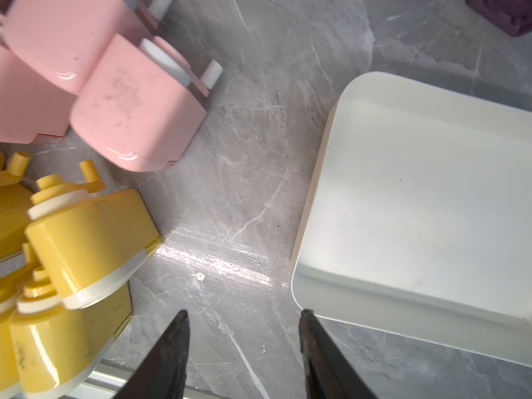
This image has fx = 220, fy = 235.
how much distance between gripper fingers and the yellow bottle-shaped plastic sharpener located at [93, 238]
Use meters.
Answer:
0.120 m
